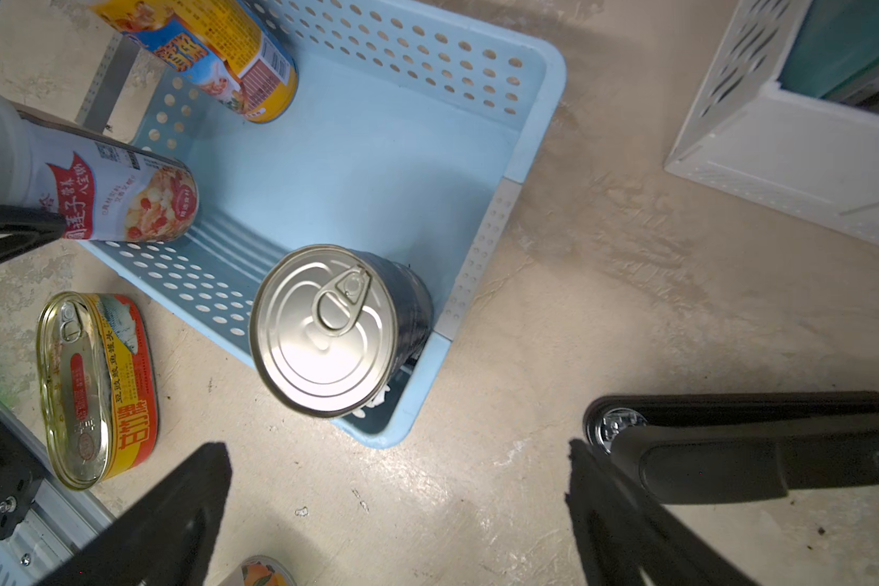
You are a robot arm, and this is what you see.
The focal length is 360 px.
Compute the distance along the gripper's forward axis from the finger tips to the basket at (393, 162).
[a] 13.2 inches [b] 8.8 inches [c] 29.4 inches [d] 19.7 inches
[b] 8.8 inches
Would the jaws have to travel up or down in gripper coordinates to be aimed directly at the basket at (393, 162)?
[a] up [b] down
[a] up
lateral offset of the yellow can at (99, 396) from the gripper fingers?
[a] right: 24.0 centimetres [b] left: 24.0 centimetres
[b] left: 24.0 centimetres
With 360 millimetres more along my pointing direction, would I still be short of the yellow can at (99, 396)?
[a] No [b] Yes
[a] No
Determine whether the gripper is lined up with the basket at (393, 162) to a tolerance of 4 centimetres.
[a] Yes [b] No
[a] Yes
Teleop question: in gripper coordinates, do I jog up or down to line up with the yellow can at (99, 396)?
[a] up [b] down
[b] down
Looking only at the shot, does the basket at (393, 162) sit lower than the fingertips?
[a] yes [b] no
[b] no
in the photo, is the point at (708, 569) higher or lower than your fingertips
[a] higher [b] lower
[b] lower
